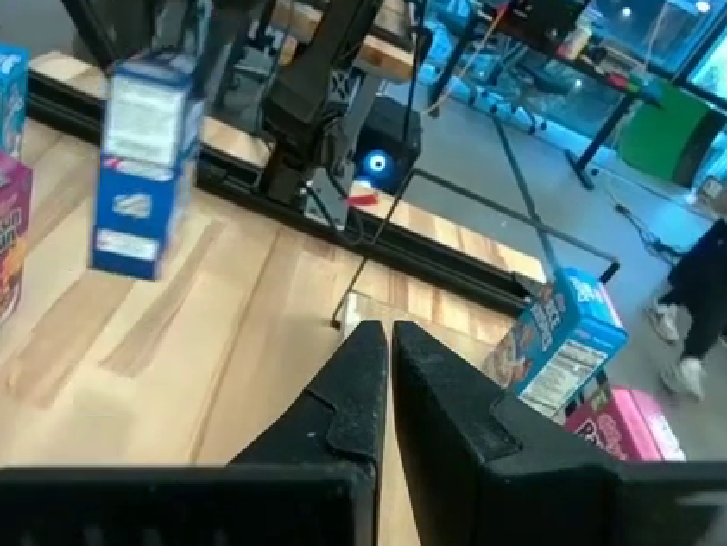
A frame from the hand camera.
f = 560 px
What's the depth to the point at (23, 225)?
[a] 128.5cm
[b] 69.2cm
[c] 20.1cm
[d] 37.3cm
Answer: [d] 37.3cm
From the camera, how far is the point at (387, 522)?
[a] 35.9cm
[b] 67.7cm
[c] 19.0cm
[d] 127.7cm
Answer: [a] 35.9cm
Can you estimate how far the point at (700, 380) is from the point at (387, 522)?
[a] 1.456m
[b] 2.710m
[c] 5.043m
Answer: [b] 2.710m
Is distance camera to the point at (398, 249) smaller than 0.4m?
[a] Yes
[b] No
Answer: [b] No
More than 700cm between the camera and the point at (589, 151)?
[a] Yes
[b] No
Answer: [b] No
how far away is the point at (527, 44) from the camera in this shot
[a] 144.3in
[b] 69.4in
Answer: [a] 144.3in
